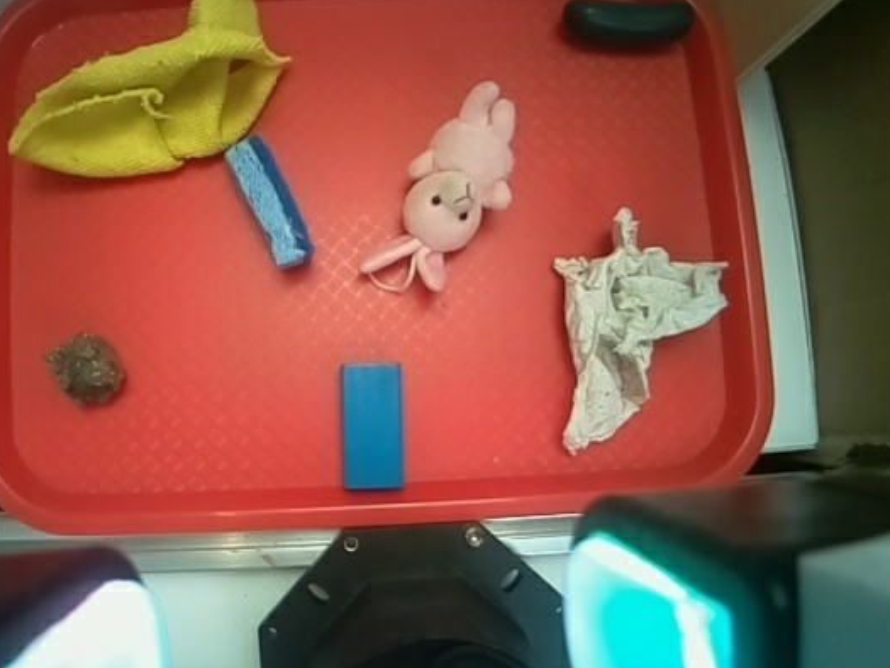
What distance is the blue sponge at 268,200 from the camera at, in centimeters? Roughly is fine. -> 26 centimeters
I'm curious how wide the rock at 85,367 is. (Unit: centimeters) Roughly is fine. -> 3 centimeters
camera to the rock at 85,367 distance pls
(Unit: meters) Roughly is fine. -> 0.27 meters
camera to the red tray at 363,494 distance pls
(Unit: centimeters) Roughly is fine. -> 27 centimeters
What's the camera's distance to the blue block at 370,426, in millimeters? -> 268 millimeters
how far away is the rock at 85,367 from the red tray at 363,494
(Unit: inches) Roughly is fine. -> 6 inches
